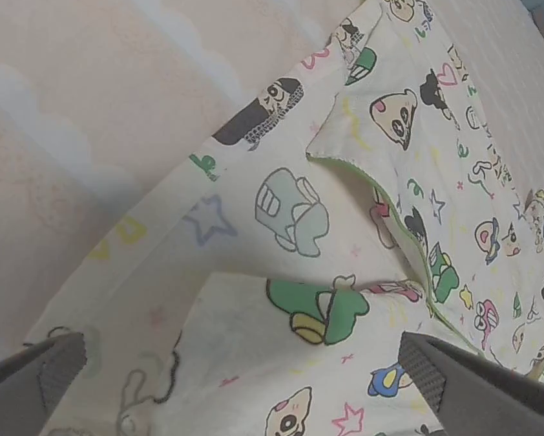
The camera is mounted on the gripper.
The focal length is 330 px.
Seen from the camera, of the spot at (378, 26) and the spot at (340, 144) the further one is the spot at (378, 26).
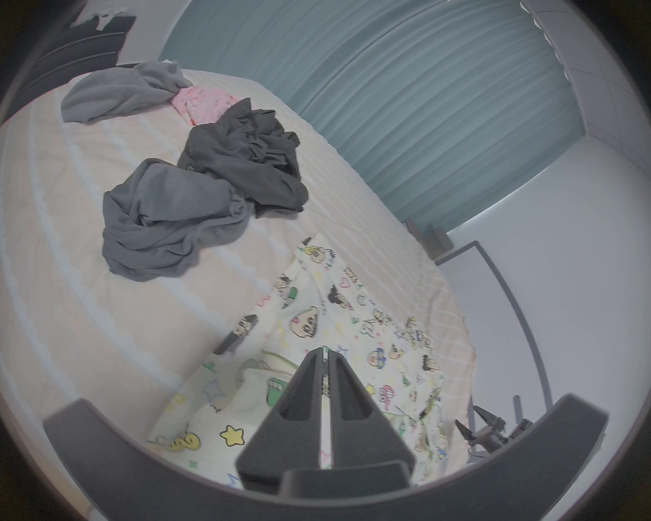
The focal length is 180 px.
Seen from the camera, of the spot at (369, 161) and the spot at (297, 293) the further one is the spot at (369, 161).
